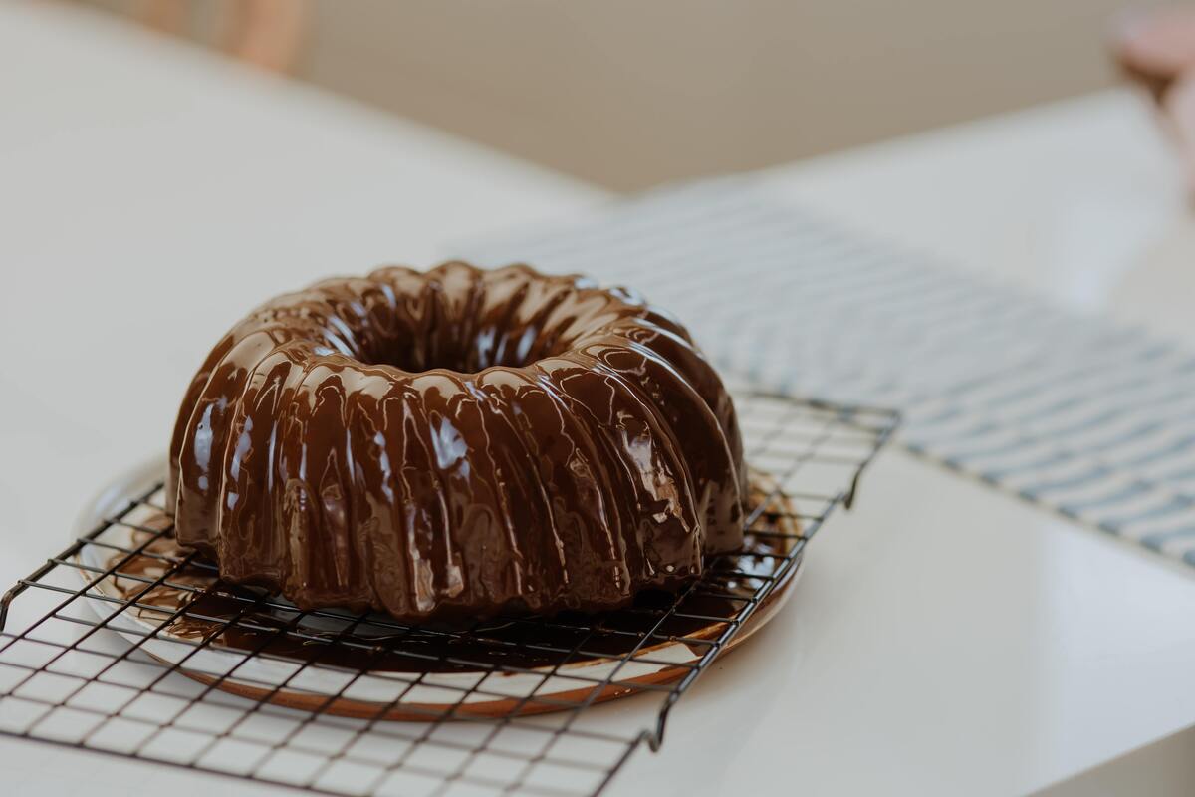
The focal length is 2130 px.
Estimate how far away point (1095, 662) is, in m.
0.96
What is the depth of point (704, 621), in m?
0.90
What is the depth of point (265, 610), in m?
0.90
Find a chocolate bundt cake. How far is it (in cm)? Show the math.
Pixel: (458, 444)
Edge pixels: (171, 444), (740, 449)
Apparent size = sqrt((740 - 171)^2 + (449 - 444)^2) = 569 px
Real size: about 23.5 cm
Distance from the camera = focal length * real size / apparent size = 2130 * 23.5 / 569 = 88.0 cm
